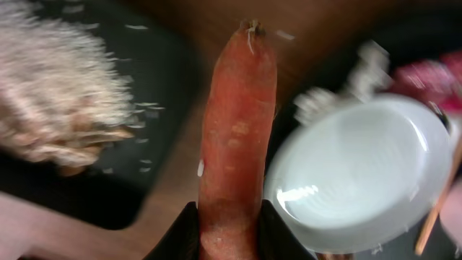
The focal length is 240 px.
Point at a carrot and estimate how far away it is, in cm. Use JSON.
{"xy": [240, 111], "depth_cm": 7.6}
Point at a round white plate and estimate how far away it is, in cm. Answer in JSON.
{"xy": [358, 172], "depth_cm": 25.6}
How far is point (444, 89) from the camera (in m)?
0.216
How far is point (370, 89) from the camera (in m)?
0.212
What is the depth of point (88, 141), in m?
0.221
